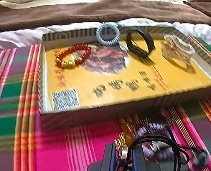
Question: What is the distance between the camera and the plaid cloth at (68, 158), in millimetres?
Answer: 195 millimetres.

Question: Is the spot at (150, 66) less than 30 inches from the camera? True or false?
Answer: True.

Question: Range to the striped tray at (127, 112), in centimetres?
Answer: 23.8 centimetres.

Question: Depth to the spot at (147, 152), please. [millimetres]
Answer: 197 millimetres.

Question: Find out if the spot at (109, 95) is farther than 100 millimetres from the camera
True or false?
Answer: True.

